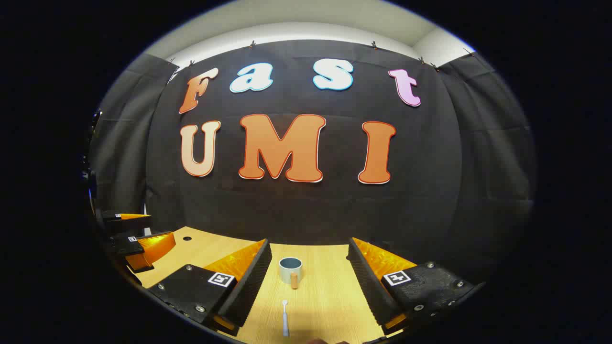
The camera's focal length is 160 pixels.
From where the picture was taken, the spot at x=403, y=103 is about 0.529 metres away.
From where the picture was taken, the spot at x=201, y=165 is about 0.593 metres away.
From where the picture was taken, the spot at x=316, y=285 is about 0.348 metres away.
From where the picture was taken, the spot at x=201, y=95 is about 0.588 metres away.
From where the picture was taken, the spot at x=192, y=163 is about 0.592 metres away.
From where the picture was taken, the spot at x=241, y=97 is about 0.579 metres away.
